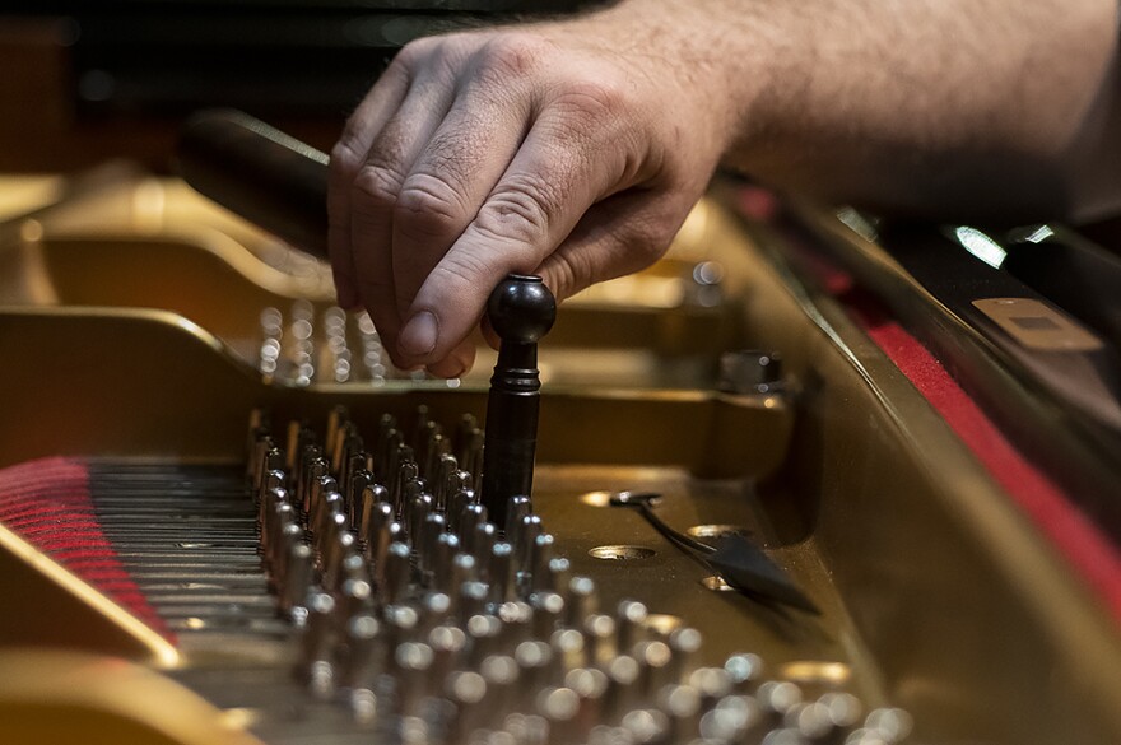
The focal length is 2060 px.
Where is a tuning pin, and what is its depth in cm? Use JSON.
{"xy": [319, 643], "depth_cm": 54.9}
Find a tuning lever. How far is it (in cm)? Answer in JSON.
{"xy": [515, 389], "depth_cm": 64.7}
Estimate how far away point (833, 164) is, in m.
0.86
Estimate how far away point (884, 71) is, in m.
0.84
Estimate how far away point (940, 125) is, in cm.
85.0
